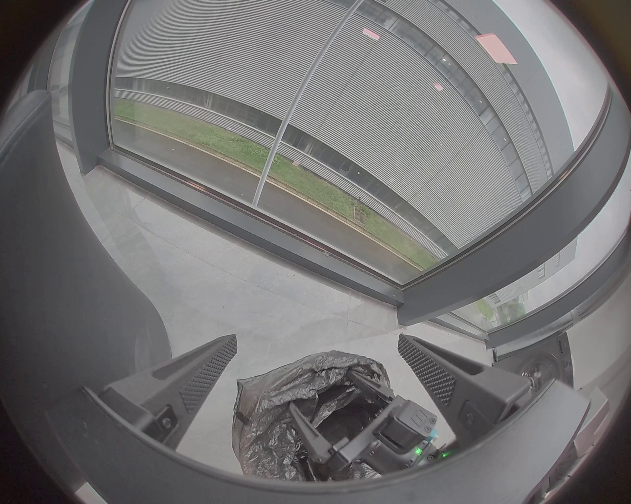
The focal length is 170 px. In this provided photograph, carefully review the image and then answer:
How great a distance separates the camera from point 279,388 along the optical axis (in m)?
0.159

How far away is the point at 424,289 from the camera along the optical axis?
1.969 ft

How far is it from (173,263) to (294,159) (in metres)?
0.412

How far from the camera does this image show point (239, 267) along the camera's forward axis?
1.496 feet

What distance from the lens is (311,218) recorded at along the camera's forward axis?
52.8cm

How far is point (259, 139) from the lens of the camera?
0.363 m

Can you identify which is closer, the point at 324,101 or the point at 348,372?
the point at 348,372

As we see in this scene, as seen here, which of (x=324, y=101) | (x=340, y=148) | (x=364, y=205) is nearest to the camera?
(x=324, y=101)

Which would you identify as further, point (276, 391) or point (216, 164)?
point (216, 164)

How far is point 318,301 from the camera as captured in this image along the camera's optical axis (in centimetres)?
52.4

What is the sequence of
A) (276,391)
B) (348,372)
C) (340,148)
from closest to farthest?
(276,391) < (348,372) < (340,148)

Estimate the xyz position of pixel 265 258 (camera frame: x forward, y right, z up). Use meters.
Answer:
(0.512, -0.157, -0.016)

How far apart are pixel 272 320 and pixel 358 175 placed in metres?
0.435

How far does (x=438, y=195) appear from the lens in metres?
0.390

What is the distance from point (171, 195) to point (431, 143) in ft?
2.351

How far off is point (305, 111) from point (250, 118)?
0.433 ft

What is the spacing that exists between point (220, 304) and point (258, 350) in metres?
0.147

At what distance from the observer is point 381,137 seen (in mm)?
322

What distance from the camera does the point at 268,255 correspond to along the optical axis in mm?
522

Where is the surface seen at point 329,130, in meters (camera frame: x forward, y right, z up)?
(0.330, 0.029, 0.274)

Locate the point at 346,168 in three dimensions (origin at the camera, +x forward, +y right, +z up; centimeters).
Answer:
(39.4, 7.6, 20.9)

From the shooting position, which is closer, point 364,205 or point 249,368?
point 249,368

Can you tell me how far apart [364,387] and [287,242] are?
1.417ft
